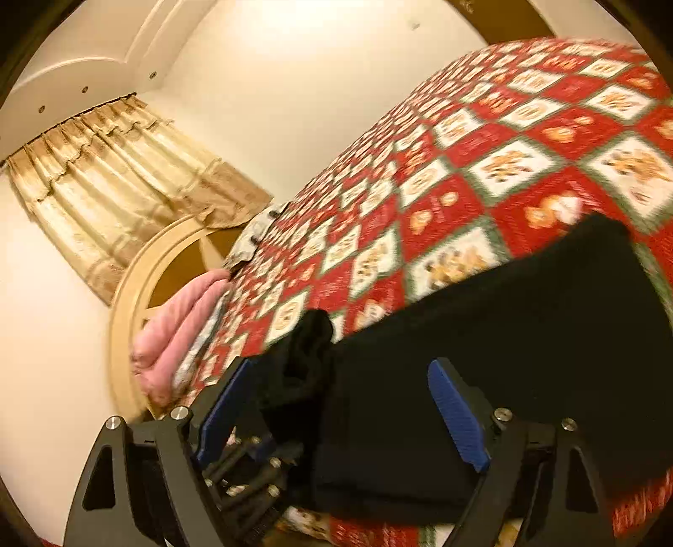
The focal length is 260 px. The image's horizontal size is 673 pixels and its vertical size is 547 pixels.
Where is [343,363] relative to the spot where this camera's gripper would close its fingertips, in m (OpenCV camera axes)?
(0.002, 0.023, 0.074)

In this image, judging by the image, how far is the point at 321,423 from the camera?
18.5cm

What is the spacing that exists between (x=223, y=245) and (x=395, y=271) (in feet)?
5.099

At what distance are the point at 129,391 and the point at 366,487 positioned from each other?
1.204m

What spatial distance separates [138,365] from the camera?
69.9 cm

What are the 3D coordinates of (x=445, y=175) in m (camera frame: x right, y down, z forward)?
(0.130, -0.140, 0.276)

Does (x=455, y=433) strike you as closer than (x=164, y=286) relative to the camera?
Yes

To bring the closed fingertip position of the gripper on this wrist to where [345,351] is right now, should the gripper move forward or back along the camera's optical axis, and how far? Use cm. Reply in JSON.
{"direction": "forward", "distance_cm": 7.8}

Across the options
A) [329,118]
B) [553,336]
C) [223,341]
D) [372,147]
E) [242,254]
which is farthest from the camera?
[329,118]

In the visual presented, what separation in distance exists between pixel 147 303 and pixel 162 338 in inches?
19.03

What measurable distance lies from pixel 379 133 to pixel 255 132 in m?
1.776

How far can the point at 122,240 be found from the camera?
1052 mm

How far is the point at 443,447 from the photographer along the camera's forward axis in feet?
0.363

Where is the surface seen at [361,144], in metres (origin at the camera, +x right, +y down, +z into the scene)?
(0.095, -0.612, 0.969)

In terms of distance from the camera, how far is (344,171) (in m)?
0.836

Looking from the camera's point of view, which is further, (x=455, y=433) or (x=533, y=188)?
(x=533, y=188)

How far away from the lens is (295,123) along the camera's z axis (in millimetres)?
1974

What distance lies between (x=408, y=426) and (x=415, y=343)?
0.053 m

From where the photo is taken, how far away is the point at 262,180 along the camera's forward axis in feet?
7.165

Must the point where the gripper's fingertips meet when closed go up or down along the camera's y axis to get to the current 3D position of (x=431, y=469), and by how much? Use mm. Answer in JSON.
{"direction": "down", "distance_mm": 60}

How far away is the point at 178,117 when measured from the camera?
5.876 ft

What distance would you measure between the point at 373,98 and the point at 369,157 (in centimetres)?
164.1

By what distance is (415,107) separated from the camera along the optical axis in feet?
2.331

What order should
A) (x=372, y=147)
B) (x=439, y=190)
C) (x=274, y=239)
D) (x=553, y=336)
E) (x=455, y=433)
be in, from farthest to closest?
(x=274, y=239), (x=372, y=147), (x=439, y=190), (x=553, y=336), (x=455, y=433)

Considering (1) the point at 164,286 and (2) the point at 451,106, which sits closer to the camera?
(2) the point at 451,106

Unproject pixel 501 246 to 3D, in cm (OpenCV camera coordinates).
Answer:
(11.8, -3.1, 15.9)

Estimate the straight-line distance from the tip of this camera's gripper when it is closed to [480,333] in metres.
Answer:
0.080
